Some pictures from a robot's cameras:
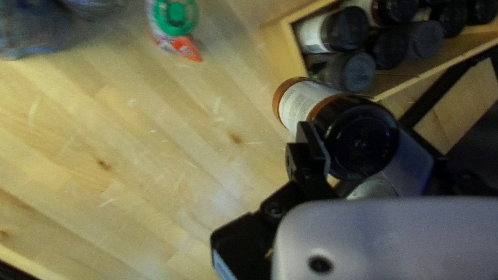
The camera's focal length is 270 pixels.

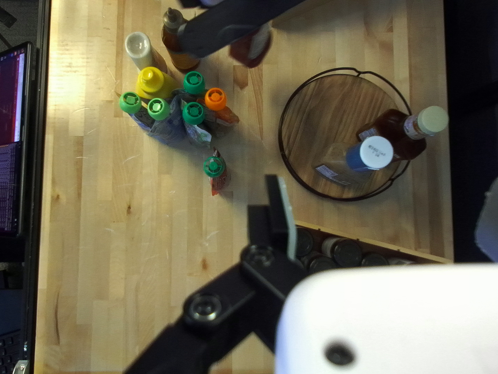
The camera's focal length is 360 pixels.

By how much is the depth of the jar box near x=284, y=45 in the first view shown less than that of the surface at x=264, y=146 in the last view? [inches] 14.1 in
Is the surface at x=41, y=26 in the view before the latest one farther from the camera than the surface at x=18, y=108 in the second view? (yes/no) no
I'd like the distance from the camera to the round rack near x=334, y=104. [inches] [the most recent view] 26.4 in
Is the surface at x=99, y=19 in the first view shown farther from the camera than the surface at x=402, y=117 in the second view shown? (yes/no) no
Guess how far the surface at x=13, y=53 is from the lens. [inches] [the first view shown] 9.4 in
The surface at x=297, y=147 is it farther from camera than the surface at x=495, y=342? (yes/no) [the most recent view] yes
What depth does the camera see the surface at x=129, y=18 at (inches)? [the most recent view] 27.2 in
